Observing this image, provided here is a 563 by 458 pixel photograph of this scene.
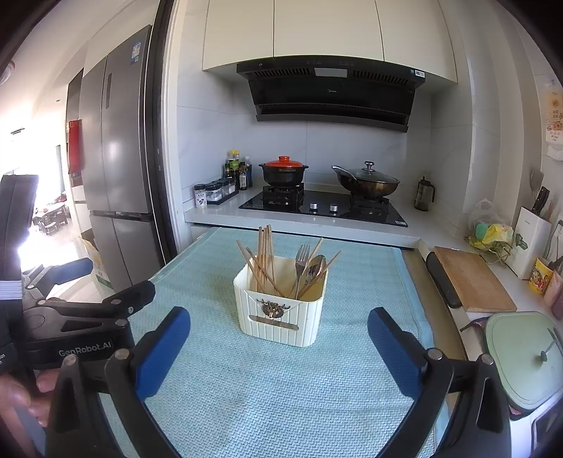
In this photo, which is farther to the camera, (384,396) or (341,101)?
(341,101)

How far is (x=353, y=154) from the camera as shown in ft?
3.79

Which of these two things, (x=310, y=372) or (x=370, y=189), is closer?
(x=310, y=372)

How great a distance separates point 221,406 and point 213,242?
60.4 cm

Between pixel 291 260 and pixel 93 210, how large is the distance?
4.972ft

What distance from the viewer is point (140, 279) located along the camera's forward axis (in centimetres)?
119.8

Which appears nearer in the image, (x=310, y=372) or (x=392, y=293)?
(x=310, y=372)

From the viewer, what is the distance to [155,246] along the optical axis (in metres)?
1.01

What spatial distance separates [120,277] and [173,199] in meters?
0.97

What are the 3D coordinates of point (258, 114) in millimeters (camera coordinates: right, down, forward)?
(-113, -760, 1106)

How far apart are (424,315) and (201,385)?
526mm

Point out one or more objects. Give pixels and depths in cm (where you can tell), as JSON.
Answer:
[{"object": "cream ribbed utensil holder", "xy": [282, 310], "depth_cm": 35.3}, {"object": "light blue table mat", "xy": [282, 388], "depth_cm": 31.0}, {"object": "green lid", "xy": [524, 356]}, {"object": "cutting board", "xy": [472, 278]}, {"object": "red-lidded pot", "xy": [283, 173], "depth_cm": 99.1}, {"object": "wok", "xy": [366, 181], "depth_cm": 84.2}]

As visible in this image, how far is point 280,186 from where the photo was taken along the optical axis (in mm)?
1049

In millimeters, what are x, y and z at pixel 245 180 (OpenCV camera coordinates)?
(-203, -391, 1282)

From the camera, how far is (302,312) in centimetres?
34.5

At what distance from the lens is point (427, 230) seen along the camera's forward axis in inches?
30.00

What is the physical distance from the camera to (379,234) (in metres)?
0.75

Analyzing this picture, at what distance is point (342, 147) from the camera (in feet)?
3.81
